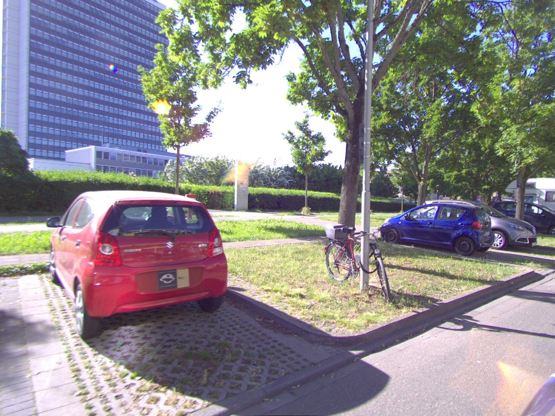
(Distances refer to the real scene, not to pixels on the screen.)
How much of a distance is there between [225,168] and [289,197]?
23.0m

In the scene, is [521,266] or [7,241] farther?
[521,266]

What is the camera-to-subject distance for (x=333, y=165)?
6781cm

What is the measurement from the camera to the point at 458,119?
641 inches

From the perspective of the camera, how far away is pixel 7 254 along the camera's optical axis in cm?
666

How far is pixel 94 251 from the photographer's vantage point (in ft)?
11.4

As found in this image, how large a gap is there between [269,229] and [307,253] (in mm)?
3601

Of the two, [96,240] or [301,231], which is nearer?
[96,240]

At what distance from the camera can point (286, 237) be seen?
1074 cm

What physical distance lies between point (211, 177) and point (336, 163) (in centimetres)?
3011

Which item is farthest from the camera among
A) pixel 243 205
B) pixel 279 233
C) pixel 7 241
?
pixel 243 205

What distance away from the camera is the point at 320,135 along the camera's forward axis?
21.6 metres

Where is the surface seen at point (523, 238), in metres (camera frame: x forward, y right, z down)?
(11.06, 8.07, 0.96)

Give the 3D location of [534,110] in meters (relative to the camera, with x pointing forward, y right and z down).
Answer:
(12.50, 9.53, -3.47)

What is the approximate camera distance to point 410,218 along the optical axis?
1109 cm

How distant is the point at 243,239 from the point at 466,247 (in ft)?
21.2

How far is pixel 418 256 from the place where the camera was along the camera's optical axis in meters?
8.57

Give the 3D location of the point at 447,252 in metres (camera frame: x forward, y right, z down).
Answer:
(9.30, 4.65, 1.18)

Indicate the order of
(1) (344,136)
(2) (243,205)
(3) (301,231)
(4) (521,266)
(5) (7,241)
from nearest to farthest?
(5) (7,241) < (4) (521,266) < (3) (301,231) < (1) (344,136) < (2) (243,205)

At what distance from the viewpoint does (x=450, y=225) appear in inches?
398

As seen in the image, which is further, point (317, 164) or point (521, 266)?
point (317, 164)

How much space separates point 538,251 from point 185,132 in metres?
13.1

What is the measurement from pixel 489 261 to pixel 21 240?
422 inches
